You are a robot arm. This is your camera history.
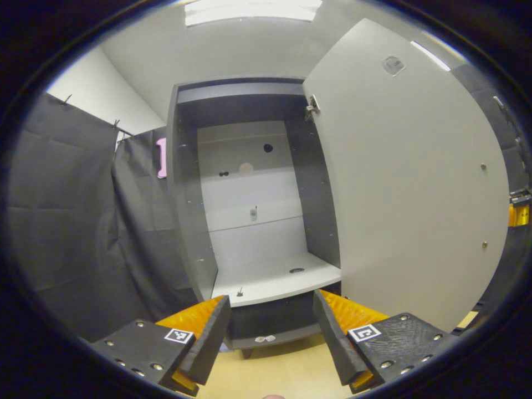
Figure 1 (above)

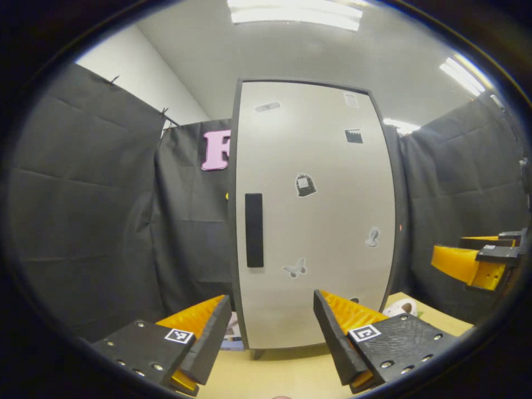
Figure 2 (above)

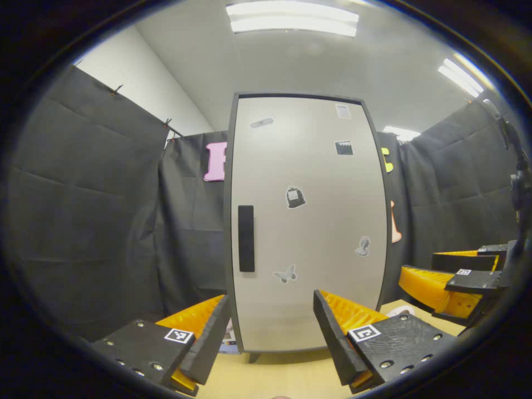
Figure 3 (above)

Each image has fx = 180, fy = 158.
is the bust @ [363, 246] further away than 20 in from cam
No
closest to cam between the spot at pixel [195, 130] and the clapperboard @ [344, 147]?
The closer one is the clapperboard @ [344, 147].
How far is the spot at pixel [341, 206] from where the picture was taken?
Roughly 14.7 in from the viewpoint.
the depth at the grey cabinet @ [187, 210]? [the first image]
15.8 in, roughly.
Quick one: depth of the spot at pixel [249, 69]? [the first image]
Depth: 67.5 in.
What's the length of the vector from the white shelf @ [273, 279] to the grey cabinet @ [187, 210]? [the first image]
About 13.2 in apart.
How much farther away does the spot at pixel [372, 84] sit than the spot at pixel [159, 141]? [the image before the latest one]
That's about 17.4 in.
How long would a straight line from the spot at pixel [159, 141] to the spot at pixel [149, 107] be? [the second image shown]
That's roughly 13.7 in.
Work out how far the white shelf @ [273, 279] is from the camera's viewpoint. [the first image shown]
Around 19.1 in.
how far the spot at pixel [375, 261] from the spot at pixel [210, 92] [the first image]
It comes to 25.1 in.
